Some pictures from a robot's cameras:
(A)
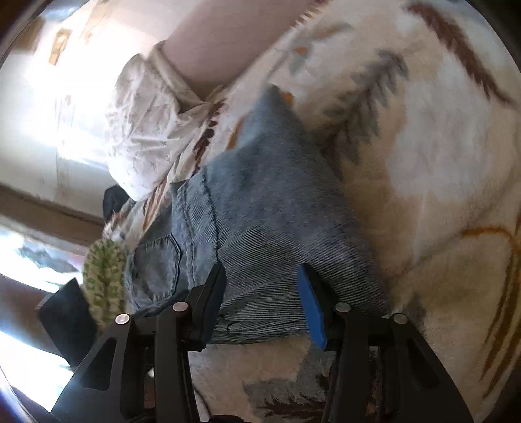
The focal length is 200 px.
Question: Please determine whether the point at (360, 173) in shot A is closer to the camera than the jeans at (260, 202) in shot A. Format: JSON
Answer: {"answer": true}

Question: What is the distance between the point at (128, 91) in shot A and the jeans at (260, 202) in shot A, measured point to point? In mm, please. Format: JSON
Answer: {"answer_mm": 508}

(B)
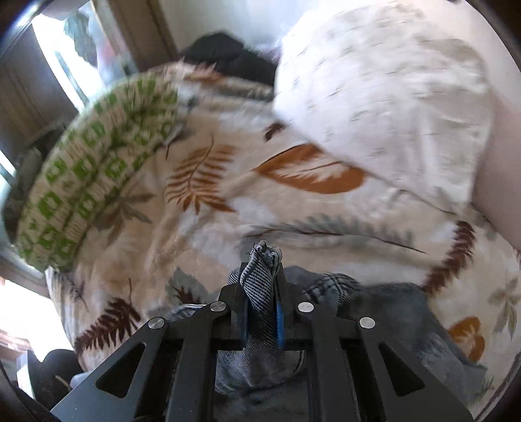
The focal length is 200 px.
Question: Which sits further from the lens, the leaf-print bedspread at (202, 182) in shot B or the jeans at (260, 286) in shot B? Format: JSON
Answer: {"answer": "leaf-print bedspread"}

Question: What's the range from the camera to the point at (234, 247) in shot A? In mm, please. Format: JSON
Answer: {"answer_mm": 161}

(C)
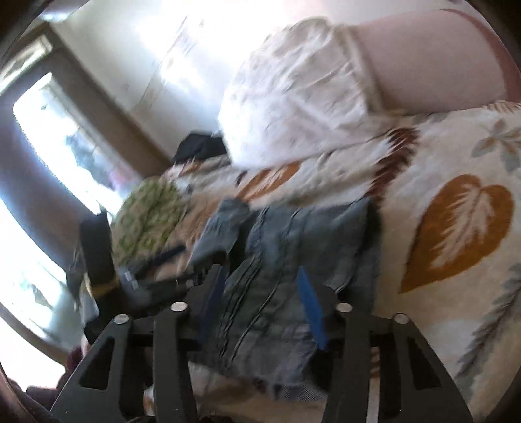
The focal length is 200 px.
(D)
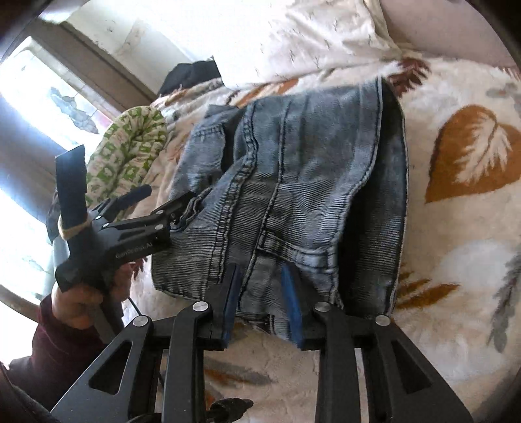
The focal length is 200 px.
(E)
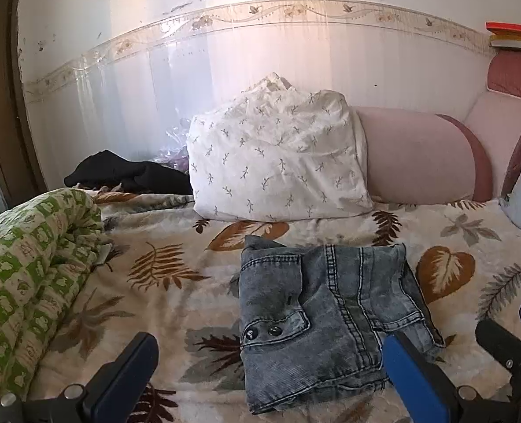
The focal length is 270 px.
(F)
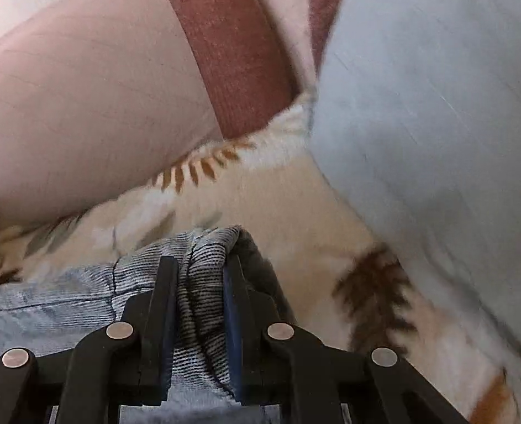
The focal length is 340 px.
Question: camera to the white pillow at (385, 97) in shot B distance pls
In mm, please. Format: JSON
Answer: {"answer_mm": 185}

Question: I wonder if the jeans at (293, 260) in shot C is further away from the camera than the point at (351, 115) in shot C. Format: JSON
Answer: {"answer": false}

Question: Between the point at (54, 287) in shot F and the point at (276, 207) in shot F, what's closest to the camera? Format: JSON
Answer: {"answer": "point at (54, 287) in shot F"}

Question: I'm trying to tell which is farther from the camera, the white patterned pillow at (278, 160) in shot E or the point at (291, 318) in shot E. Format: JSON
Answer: {"answer": "white patterned pillow at (278, 160) in shot E"}

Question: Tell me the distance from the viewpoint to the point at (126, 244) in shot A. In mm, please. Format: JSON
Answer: {"answer_mm": 632}

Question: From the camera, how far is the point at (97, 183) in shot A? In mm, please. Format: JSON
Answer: {"answer_mm": 928}

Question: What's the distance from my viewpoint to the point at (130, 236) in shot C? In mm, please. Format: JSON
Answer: {"answer_mm": 442}

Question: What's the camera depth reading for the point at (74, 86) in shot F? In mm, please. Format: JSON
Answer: {"answer_mm": 316}

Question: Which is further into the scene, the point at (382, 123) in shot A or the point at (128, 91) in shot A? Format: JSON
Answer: {"answer": "point at (128, 91) in shot A"}

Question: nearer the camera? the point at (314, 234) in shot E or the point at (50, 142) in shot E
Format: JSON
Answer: {"answer": "point at (314, 234) in shot E"}

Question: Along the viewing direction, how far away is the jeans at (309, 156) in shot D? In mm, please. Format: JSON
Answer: {"answer_mm": 125}

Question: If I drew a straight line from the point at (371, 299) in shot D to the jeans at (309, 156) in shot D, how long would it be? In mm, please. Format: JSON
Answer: {"answer_mm": 95}

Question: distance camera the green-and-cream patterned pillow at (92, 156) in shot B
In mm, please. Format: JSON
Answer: {"answer_mm": 239}

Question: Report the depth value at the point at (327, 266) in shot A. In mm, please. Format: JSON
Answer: {"answer_mm": 100}

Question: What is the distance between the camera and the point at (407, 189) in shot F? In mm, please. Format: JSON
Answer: {"answer_mm": 242}

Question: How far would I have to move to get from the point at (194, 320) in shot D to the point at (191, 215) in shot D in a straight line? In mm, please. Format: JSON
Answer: {"answer_mm": 101}

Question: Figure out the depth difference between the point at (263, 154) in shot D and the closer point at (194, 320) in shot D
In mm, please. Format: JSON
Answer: {"answer_mm": 79}

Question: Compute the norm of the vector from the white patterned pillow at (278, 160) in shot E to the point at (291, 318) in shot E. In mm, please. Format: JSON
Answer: {"answer_mm": 335}

